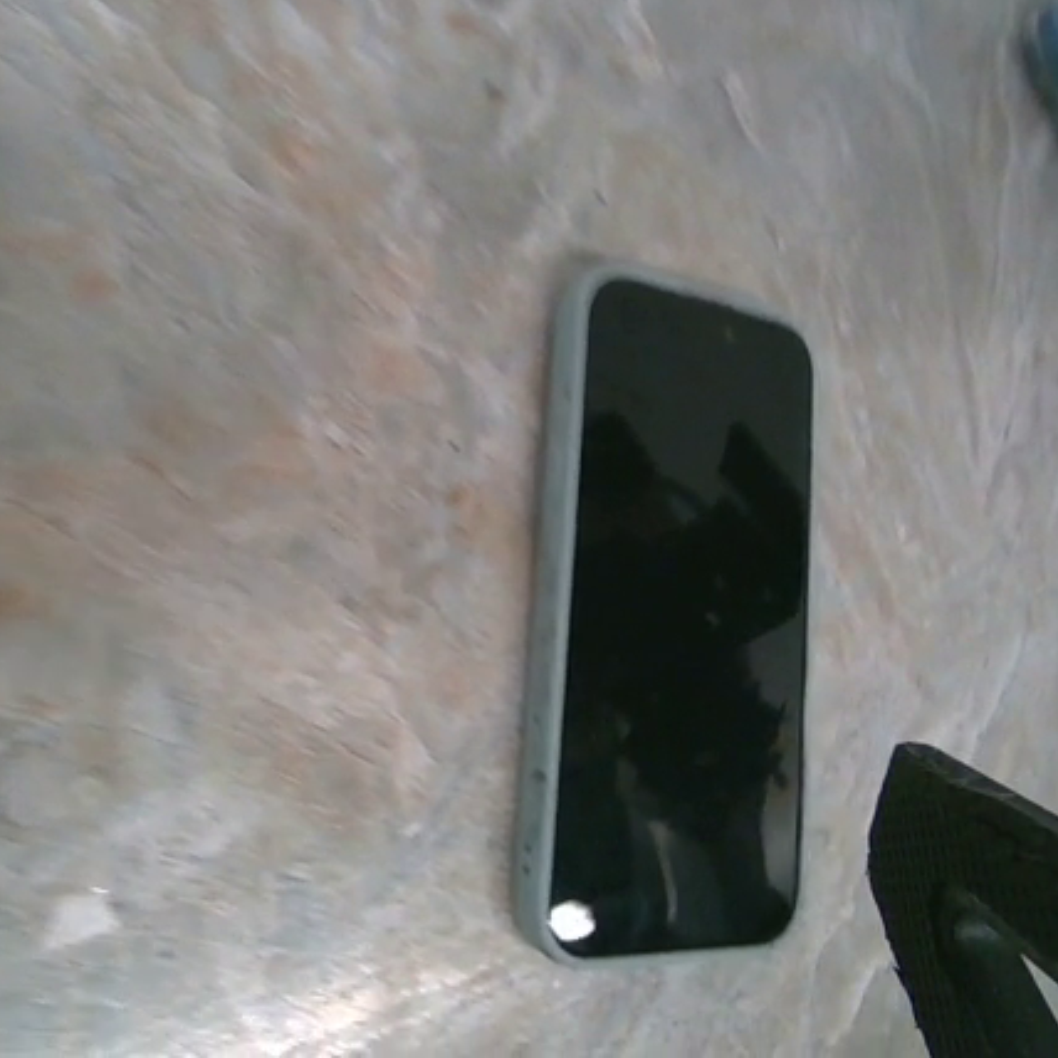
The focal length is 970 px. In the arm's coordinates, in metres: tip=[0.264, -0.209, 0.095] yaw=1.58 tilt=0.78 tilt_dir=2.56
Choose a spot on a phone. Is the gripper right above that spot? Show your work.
Phone: at (666, 676)
Spot straight below the gripper: (173, 719)
Error right in the picture ≈ 0.106 m
Error up in the picture ≈ 0.004 m
Picture right, in the arm's axes = (cos(yaw), sin(yaw)) = (cos(1.58), sin(1.58)) = (-0.009, 1.000)
Picture up, in the arm's axes = (-sin(yaw), cos(yaw)) = (-1.000, -0.009)
Move = error right × picture right + error up × picture up = 0.106 × (-0.009, 1.000) + 0.004 × (-1.000, -0.009) = (-0.005, 0.106) m
New position = tip + move = (0.264, -0.209) + (-0.005, 0.106) = (0.259, -0.103) m
Length of the move = √((-0.005)² + 0.106²) = 0.106 m
Lined up (within 0.02 m)? 0.106 ≥ 0.02, so no
